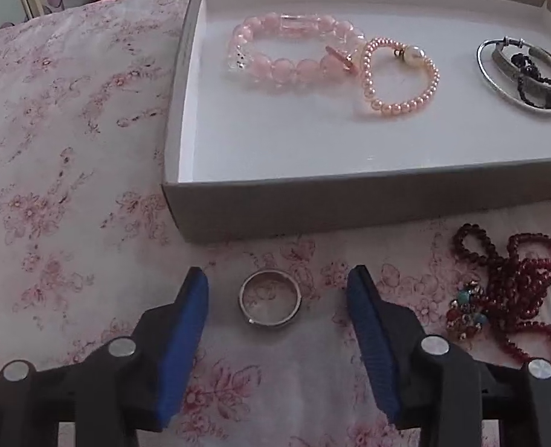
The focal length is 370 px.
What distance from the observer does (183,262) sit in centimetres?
13.5

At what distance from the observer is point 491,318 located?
115 mm

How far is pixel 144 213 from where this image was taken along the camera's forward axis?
0.147 meters

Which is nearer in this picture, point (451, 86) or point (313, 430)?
point (313, 430)

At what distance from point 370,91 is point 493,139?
7.1cm

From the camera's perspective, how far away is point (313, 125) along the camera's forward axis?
17.2cm

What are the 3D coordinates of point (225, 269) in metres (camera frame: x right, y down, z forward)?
(-0.018, 0.017, 0.134)

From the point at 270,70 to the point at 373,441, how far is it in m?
0.176

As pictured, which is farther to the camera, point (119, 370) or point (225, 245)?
point (225, 245)

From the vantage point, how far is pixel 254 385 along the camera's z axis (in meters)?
0.111

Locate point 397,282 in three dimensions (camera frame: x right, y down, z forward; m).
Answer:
(0.044, 0.022, 0.129)

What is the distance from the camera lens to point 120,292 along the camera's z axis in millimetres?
128

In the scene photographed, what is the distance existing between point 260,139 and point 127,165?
0.063 m

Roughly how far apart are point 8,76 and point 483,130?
13.03 inches

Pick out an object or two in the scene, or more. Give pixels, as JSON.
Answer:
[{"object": "silver ring", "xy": [270, 297]}]

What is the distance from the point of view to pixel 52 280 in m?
0.129

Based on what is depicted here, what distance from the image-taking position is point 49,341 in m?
0.116
